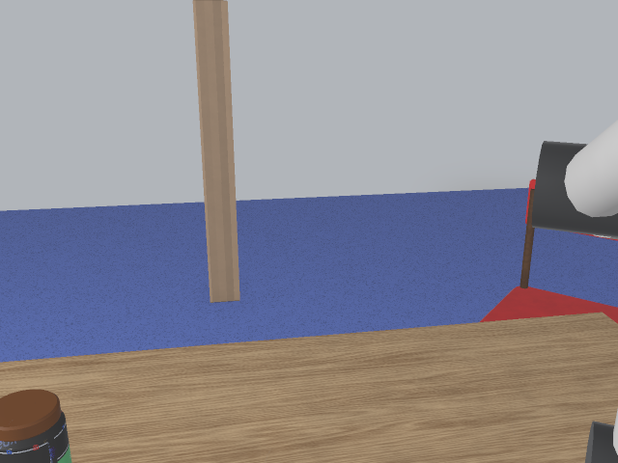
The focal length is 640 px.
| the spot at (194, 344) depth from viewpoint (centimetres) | 283.5 |
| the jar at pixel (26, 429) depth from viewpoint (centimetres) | 56.7 |
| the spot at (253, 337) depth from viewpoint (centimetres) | 289.7 |
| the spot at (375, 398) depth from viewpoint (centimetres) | 82.7 |
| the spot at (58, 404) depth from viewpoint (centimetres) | 59.8 |
